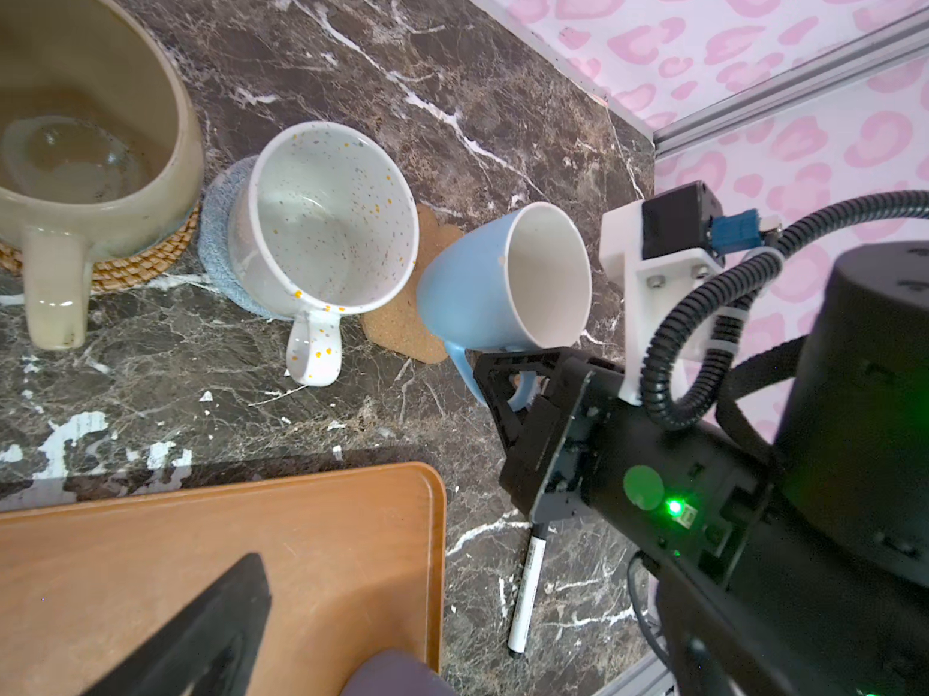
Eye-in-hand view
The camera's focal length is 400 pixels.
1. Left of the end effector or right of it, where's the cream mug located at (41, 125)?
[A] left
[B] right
A
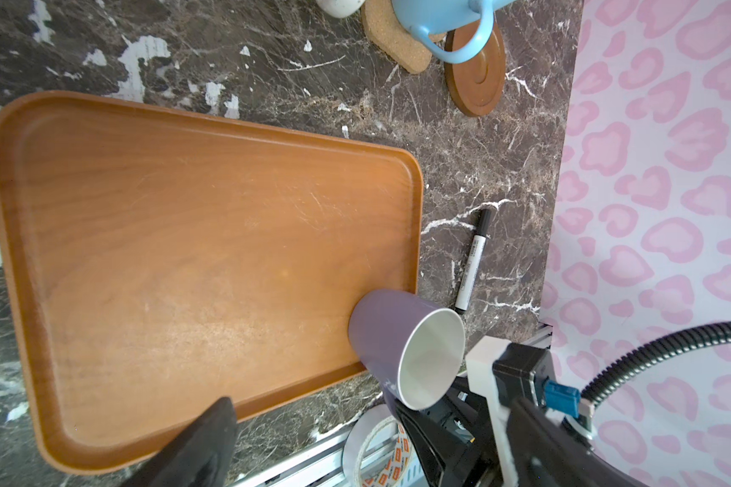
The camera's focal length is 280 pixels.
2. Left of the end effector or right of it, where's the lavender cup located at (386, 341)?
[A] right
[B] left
A
